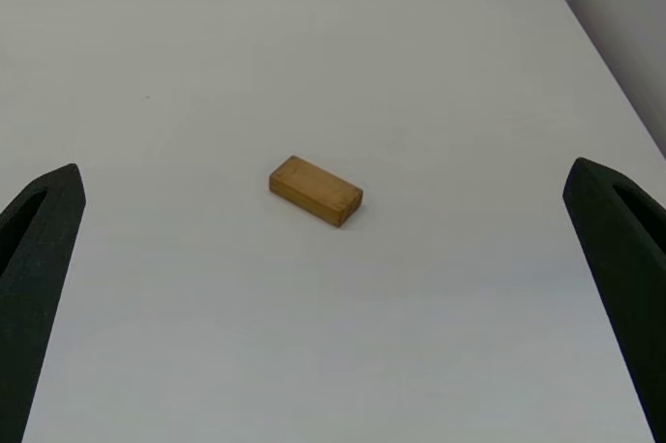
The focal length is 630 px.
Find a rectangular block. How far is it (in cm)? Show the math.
Location: (316, 190)
Endpoints: (276, 169), (354, 211)
Apparent size = √((354 − 276)² + (211 − 169)²) = 89 px
Real size ≈ 6.3 cm
Depth = focal length × real size / apparent size = 630 × 6.3 / 89 = 44.6 cm
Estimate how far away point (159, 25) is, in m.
0.63
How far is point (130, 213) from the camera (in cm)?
43.6
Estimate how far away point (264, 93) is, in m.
0.55
